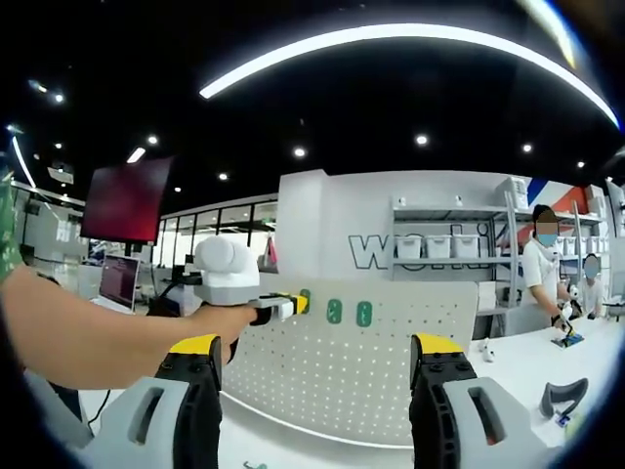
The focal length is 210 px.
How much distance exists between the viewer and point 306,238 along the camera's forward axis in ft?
9.245

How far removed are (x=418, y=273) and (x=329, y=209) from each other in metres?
1.557

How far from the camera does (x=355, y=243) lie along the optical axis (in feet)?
9.224

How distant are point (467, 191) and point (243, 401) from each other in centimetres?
319.6

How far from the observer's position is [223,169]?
3767 mm

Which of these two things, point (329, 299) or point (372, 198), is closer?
point (329, 299)

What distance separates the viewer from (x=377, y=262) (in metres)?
2.660

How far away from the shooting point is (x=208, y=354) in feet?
0.264

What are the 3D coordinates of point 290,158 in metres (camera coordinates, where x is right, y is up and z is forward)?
(-0.446, 1.456, 3.409)

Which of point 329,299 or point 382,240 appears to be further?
point 382,240

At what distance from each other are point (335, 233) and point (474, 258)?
1.882 m

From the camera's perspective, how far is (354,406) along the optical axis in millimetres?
296

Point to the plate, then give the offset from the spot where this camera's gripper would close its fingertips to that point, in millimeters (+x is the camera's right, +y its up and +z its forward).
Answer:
(380, 371), offset (100, -169, 165)

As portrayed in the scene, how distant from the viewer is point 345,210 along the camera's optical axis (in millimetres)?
2944

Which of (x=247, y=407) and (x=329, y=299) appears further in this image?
(x=247, y=407)

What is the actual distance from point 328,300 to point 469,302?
243mm

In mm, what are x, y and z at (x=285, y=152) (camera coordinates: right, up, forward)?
(-516, 1513, 3270)

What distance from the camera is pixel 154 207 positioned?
0.585 meters
